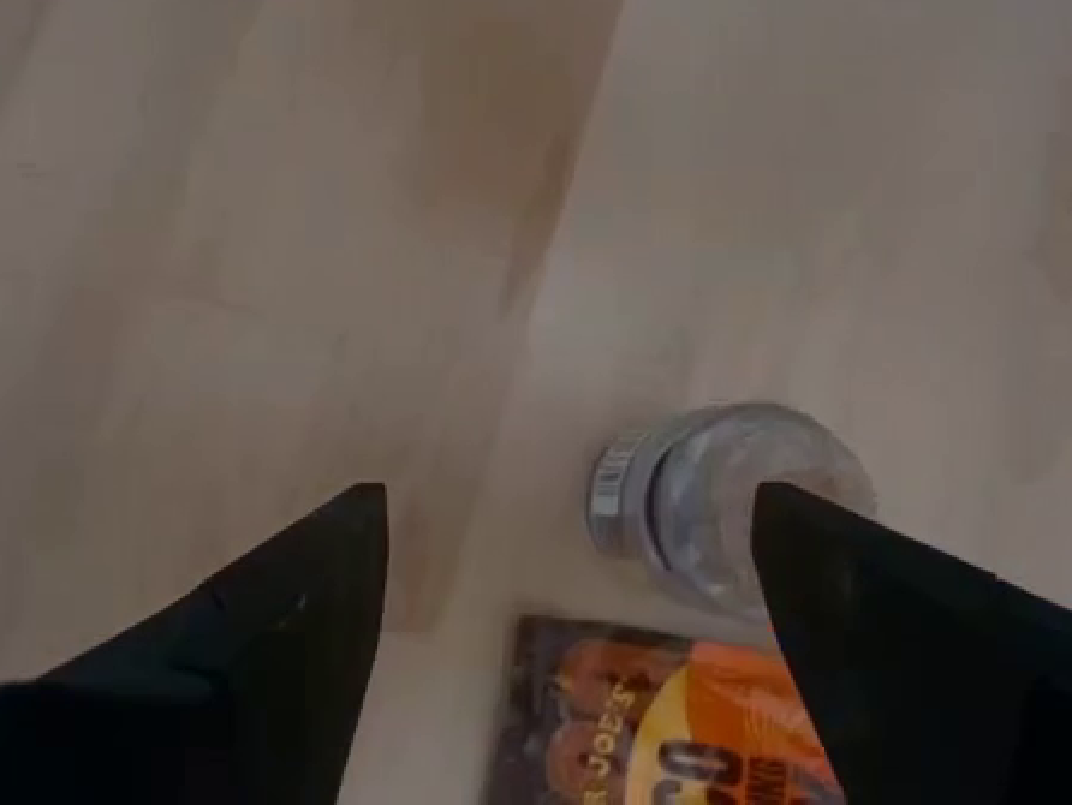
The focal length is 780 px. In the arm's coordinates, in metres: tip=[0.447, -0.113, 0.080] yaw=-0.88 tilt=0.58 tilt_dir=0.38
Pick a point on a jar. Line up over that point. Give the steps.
Jar: at (705, 505)
Spot straight below the gripper: (491, 525)
Error right in the picture ~ 0.025 m
Error up in the picture ~ 0.002 m
Picture right, in the arm's axes = (cos(yaw), sin(yaw)) = (cos(-0.88), sin(-0.88)) = (0.637, -0.771)
Picture up, in the arm's axes = (-sin(yaw), cos(yaw)) = (0.771, 0.637)
Move = error right * picture right + error up * picture up = 0.025 * (0.637, -0.771) + 0.002 * (0.771, 0.637) = (0.017, -0.018) m
Goal = tip + move = (0.447, -0.113) + (0.017, -0.018) = (0.464, -0.131) m
Length of the move = sqrt(0.017**2 + (-0.018)**2) = 0.025 m
Lined up before moving (within 0.02 m)? 0.025 >= 0.02, so no
